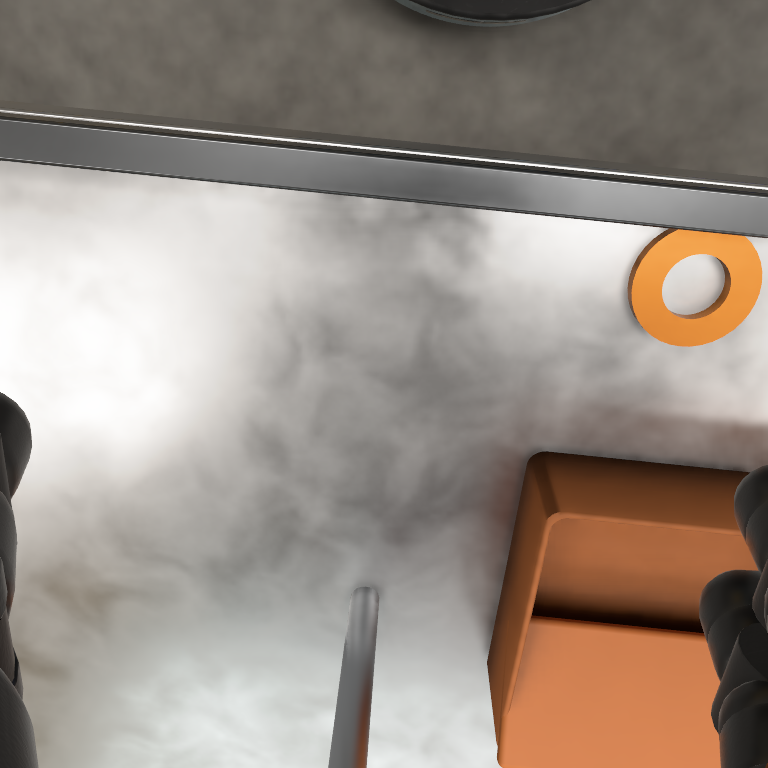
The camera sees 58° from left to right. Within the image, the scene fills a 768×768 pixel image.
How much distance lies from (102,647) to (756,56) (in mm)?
1209

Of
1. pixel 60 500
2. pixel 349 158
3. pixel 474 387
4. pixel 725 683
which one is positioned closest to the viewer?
pixel 725 683

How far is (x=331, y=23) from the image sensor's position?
1.095 metres

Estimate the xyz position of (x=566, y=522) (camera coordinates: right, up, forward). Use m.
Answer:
(0.116, -0.088, 0.439)

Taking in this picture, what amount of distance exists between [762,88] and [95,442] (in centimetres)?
115.0

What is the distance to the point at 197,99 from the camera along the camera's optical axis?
45.23 inches

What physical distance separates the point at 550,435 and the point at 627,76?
2.985 feet

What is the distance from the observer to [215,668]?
50.8cm

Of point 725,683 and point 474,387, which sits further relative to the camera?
point 474,387

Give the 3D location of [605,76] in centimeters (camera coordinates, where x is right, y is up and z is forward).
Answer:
(35.5, 49.2, 110.7)

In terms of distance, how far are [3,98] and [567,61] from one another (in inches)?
36.78

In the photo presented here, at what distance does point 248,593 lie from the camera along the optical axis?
47.9cm

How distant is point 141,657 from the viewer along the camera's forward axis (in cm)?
50.7

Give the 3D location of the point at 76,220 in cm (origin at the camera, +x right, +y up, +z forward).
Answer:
(-16.9, 9.0, 38.0)

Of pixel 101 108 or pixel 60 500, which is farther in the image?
pixel 101 108

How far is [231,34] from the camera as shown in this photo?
110.8cm

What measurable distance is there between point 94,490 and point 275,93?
2.889ft

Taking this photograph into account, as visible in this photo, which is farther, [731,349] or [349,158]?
[731,349]

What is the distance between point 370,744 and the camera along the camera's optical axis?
0.532 meters

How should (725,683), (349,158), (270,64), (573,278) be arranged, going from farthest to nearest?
(270,64) > (573,278) > (349,158) > (725,683)

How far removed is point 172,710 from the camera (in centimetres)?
52.7

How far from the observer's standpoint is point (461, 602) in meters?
0.473

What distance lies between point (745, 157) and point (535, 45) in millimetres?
397
